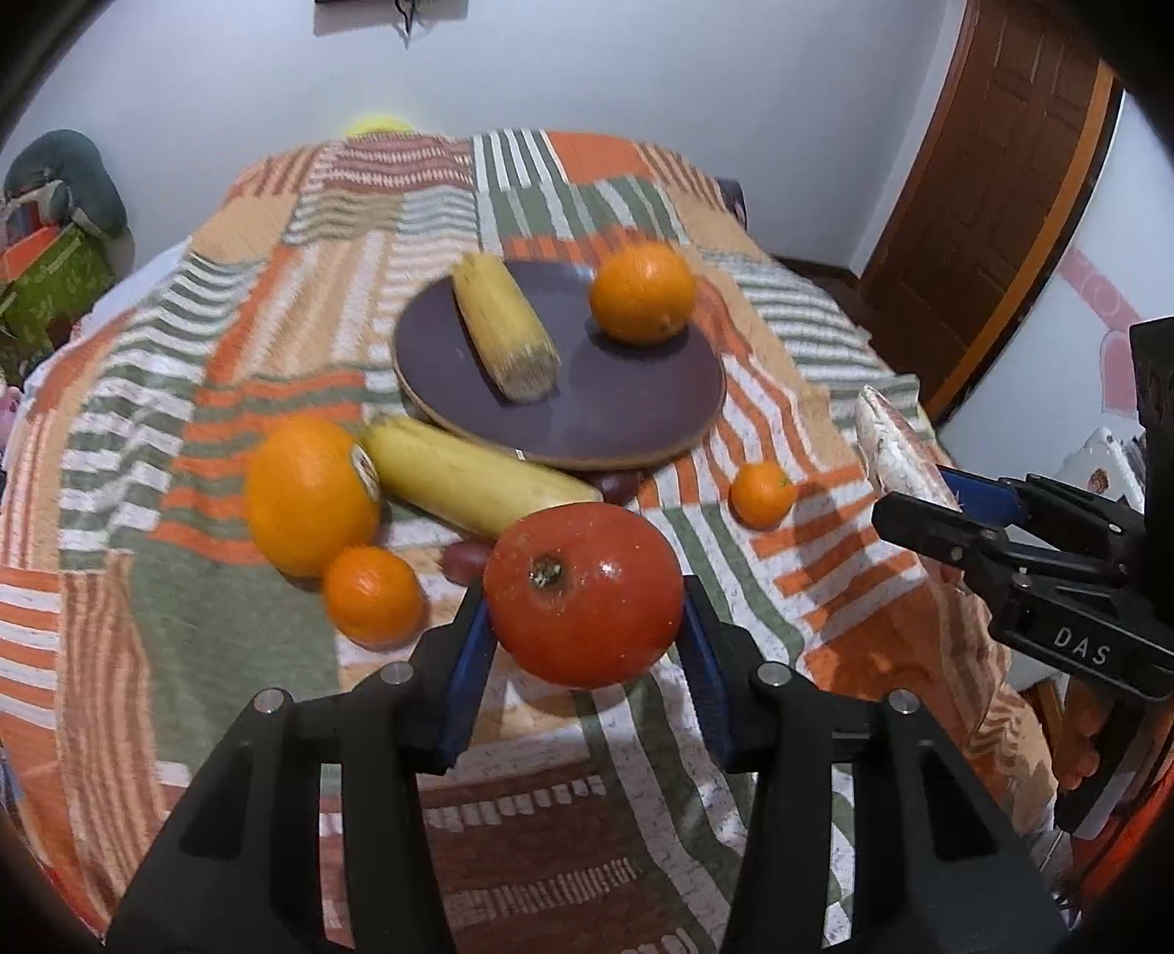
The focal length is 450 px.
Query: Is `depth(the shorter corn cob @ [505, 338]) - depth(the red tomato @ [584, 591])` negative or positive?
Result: positive
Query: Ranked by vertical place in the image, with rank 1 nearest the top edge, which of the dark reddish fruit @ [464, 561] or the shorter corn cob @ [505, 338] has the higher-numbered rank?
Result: the dark reddish fruit
